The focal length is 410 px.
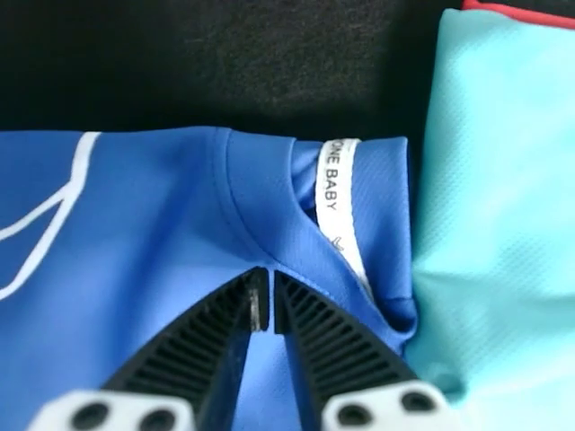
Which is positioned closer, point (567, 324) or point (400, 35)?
point (567, 324)

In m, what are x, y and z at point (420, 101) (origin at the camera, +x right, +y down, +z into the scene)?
(0.051, -0.040, 0.152)

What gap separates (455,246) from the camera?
12.0 cm

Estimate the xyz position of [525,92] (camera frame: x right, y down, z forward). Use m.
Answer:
(0.068, -0.033, 0.115)

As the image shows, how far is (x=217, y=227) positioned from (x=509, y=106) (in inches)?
3.69

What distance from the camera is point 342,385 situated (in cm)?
8.1

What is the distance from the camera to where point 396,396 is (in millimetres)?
76

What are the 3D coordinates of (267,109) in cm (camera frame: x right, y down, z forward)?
(-0.6, -3.8, 15.4)

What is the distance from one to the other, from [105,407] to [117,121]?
0.112 metres

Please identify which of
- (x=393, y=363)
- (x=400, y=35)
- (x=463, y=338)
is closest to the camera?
(x=393, y=363)

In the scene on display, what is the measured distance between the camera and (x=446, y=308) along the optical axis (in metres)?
0.117

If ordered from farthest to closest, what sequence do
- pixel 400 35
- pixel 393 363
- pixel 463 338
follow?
pixel 400 35 → pixel 463 338 → pixel 393 363

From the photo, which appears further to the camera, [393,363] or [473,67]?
[473,67]

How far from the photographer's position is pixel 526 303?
4.37 inches

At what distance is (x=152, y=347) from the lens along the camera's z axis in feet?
0.290

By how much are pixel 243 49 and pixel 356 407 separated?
126 millimetres

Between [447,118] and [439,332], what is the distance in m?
0.062

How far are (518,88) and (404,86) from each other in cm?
4.4

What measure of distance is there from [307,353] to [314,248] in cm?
4.3

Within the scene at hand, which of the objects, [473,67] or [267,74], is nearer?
[473,67]

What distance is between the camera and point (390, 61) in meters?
0.151

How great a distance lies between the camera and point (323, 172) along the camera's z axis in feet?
0.423

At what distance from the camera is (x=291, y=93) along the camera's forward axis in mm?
153
